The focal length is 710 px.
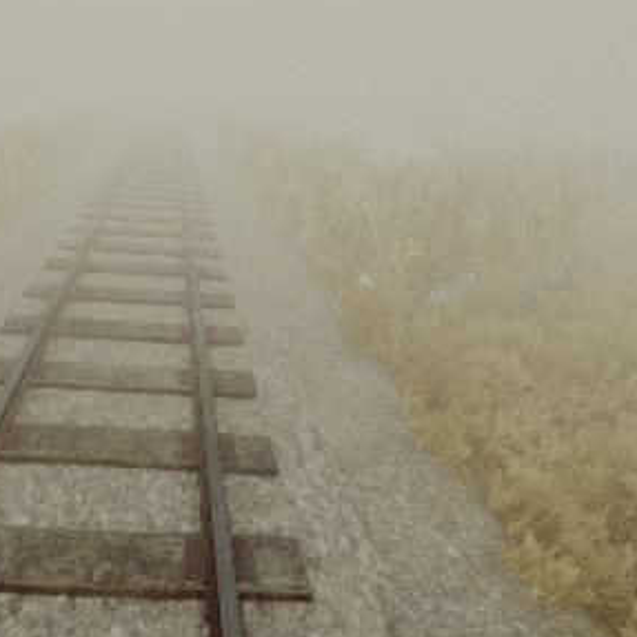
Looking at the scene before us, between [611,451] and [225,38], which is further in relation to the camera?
[225,38]

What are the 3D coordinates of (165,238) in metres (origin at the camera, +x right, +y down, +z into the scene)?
(-2.59, -1.35, 11.58)

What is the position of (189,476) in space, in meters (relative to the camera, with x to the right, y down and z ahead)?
(-0.90, 1.07, 4.86)

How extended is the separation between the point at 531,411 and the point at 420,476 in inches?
92.1

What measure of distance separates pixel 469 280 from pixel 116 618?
37.7 ft

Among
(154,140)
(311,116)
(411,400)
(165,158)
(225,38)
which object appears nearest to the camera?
(411,400)

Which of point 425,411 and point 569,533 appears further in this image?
point 425,411

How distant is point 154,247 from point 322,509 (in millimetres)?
6824

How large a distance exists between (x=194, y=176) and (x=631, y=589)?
1564cm

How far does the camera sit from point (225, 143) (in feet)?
82.6

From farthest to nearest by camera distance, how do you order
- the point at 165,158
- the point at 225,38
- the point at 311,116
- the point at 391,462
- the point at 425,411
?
1. the point at 225,38
2. the point at 311,116
3. the point at 165,158
4. the point at 425,411
5. the point at 391,462

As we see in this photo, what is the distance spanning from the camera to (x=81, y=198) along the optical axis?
1437cm

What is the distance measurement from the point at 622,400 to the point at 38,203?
1122 cm

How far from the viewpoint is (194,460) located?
195 inches

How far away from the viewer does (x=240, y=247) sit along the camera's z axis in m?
11.9

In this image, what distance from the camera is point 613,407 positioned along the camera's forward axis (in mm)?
8038

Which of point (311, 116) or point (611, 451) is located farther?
point (311, 116)

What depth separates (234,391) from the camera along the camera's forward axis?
6.11 meters

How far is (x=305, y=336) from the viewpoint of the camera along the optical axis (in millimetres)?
8313

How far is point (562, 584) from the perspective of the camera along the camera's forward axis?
186 inches

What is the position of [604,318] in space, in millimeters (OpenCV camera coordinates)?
(3969, -50, 11210)

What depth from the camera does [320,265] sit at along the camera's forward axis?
11.4 meters

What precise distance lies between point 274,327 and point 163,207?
6.68m
